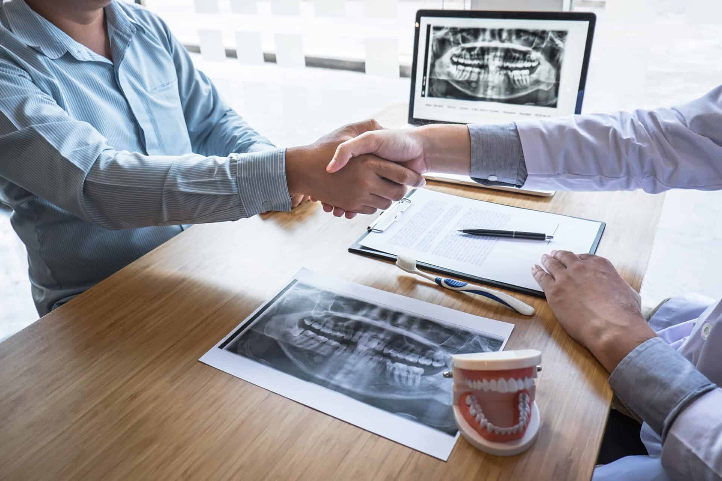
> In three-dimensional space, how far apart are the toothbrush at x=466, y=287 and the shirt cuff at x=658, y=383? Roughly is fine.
Approximately 23 centimeters.
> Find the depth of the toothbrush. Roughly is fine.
The camera is 81 centimeters from the toothbrush.
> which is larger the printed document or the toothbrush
The printed document, in real size.
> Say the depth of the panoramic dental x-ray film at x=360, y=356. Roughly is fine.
Roughly 72 centimeters from the viewpoint.
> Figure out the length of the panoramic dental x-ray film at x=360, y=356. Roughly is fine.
28 centimeters.
